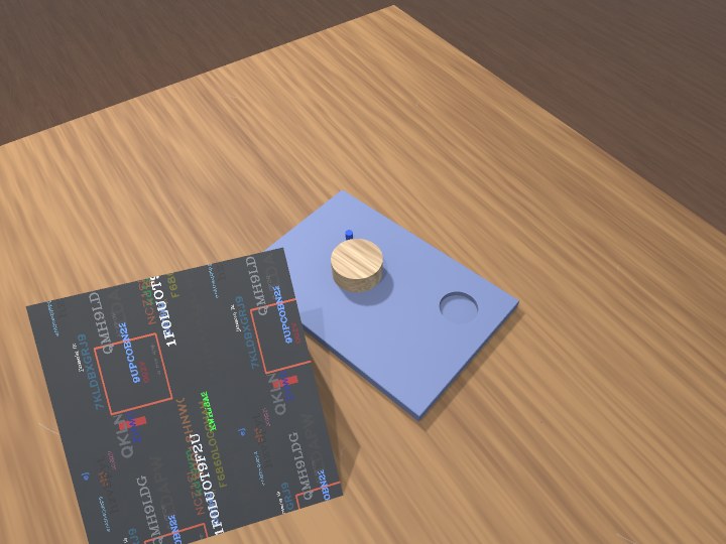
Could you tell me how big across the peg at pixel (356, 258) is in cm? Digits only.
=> 4.2
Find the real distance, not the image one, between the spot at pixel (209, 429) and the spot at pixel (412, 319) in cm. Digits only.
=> 17.2
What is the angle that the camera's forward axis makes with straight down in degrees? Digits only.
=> 38
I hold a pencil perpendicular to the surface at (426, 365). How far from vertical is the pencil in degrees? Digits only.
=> 0
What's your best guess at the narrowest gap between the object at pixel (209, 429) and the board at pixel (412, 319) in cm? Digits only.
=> 0.4
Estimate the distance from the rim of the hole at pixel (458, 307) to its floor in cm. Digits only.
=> 0.5
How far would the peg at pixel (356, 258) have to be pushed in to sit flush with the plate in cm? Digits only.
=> 1.8
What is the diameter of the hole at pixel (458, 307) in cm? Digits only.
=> 3.1
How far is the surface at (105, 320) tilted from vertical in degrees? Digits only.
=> 51
